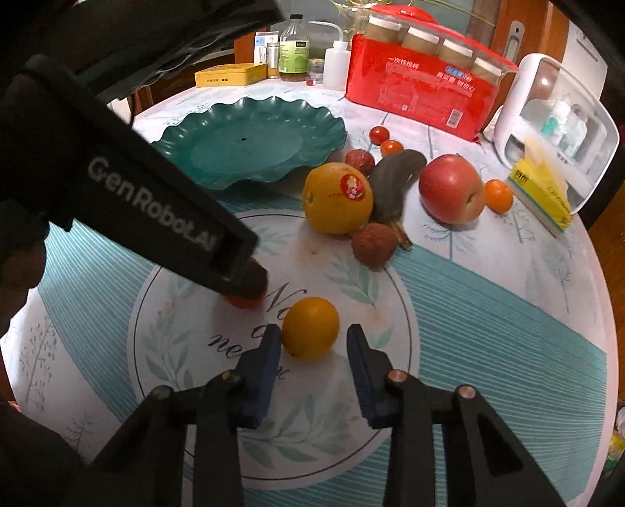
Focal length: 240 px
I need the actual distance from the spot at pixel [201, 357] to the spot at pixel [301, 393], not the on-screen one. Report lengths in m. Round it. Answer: 0.06
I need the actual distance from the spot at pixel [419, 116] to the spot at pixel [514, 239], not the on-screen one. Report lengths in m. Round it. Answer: 0.29
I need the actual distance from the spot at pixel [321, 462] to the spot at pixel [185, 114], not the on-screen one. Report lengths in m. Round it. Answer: 0.52
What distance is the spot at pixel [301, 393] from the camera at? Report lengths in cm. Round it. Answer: 12
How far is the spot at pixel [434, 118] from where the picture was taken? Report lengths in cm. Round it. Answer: 35
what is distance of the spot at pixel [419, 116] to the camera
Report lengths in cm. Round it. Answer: 35
